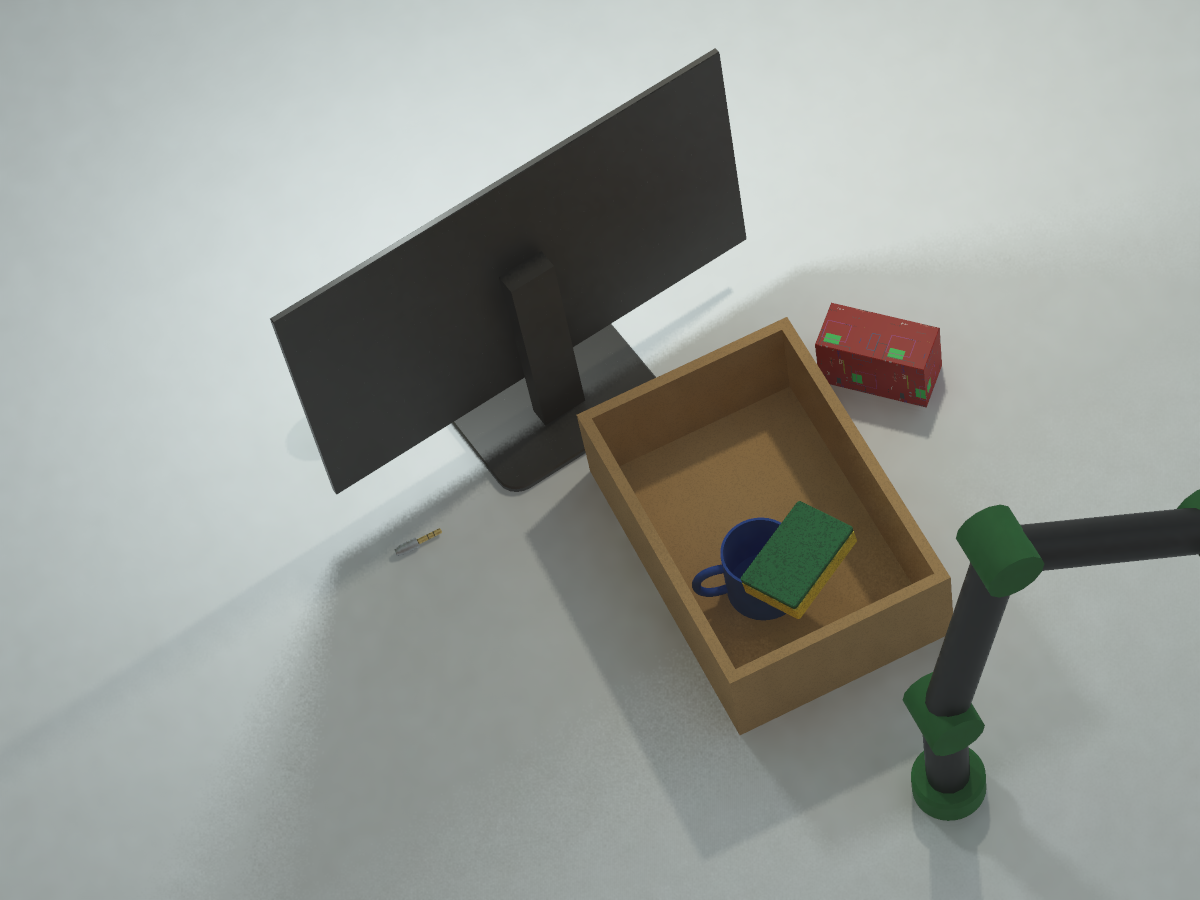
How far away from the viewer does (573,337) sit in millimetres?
3749

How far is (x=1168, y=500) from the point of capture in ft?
12.00

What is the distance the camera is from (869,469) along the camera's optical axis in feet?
11.76

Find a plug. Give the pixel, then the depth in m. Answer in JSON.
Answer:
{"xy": [415, 543], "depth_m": 3.732}

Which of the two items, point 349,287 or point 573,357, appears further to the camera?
point 573,357

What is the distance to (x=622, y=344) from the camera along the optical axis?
3.84 metres

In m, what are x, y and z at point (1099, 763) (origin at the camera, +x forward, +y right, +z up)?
(3.502, 0.525, -0.329)

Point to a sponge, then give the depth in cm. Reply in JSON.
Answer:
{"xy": [798, 559], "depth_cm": 354.2}

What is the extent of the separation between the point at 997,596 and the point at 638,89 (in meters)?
1.12

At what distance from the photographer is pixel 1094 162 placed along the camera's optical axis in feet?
12.81

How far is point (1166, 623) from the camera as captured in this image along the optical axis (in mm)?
3578

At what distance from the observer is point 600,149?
3523 millimetres

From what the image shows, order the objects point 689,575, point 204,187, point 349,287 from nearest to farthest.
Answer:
point 349,287
point 689,575
point 204,187

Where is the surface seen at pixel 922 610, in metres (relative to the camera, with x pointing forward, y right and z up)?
(3.532, 0.342, -0.170)

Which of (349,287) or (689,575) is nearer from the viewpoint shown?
(349,287)

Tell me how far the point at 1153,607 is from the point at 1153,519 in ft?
1.43

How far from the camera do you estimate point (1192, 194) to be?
3865 mm

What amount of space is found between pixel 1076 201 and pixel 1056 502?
1.337 ft

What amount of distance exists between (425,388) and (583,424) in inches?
6.99
